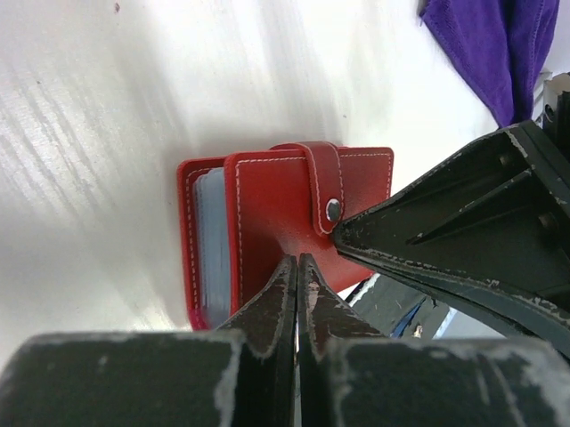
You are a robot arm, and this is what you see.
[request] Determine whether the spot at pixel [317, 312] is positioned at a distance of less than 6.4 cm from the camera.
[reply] No.
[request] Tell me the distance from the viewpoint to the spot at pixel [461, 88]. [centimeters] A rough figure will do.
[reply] ~31 cm.
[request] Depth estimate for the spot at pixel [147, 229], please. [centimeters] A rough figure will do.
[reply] ~14 cm.
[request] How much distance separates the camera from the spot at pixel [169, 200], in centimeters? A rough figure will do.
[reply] ~14 cm.
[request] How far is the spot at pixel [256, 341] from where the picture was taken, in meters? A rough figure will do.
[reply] ~0.07 m.
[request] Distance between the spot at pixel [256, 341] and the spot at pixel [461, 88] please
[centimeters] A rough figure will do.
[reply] ~30 cm.
